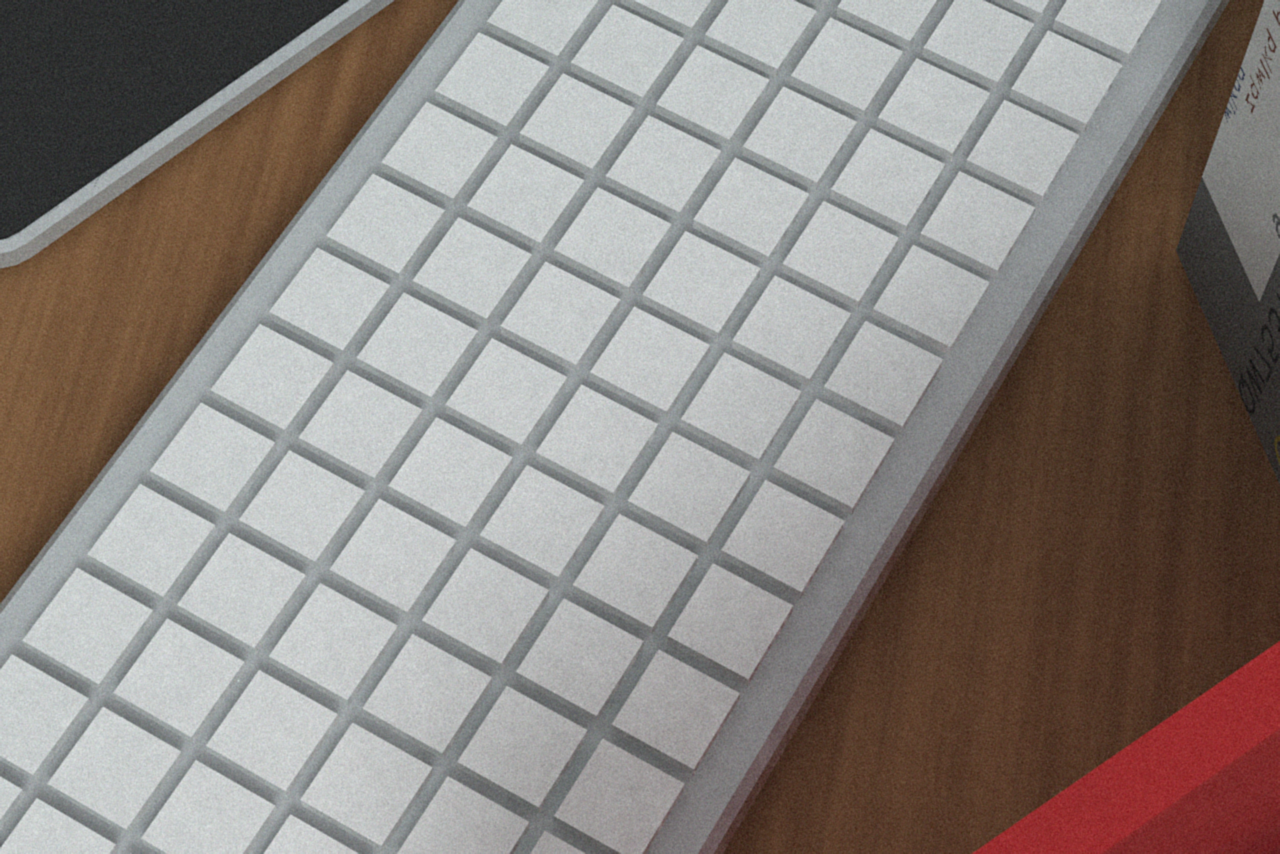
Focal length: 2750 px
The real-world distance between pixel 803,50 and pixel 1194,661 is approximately 14.1 centimeters.
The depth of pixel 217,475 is 48.8 centimeters.
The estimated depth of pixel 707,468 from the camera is 49.0 centimeters.
